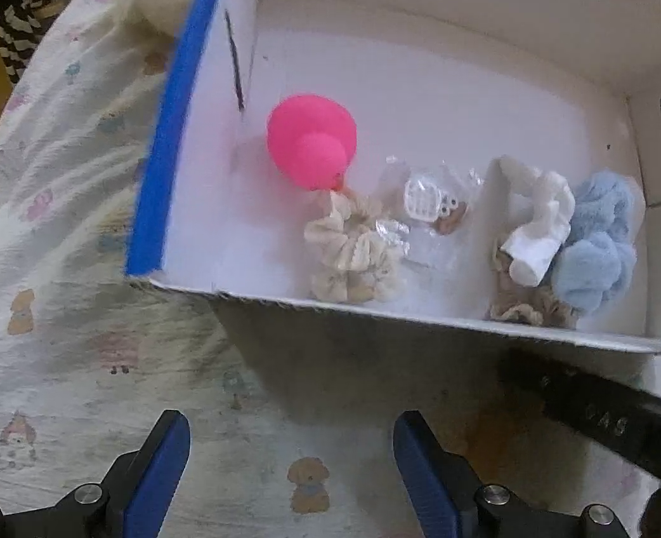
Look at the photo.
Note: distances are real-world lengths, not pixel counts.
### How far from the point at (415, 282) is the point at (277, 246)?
7.6 centimeters

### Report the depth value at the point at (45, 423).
14.6 centimeters

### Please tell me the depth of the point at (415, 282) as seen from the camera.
20.9 centimeters

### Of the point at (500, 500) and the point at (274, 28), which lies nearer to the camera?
The point at (500, 500)

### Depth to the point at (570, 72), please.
25.4 centimeters

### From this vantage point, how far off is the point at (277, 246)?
20.3 centimeters

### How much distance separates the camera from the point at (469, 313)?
21.1 centimeters

